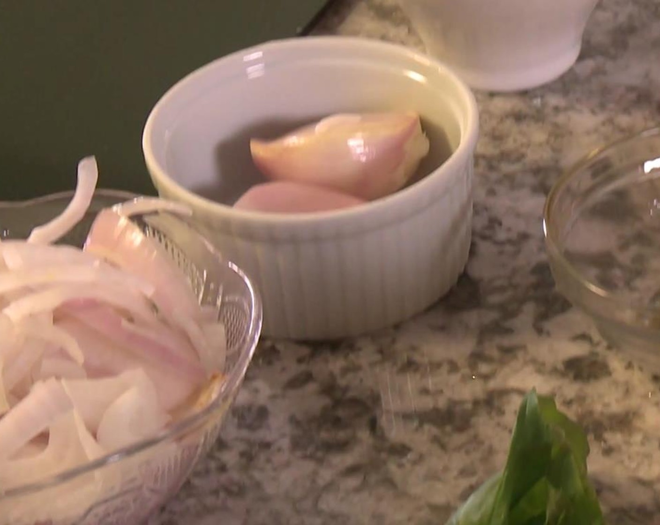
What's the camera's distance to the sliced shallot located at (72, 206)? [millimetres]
360mm
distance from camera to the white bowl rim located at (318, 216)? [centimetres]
35.1cm
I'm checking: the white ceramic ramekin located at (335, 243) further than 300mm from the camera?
yes
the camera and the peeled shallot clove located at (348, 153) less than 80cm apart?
yes
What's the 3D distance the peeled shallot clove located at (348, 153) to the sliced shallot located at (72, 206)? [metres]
0.075m
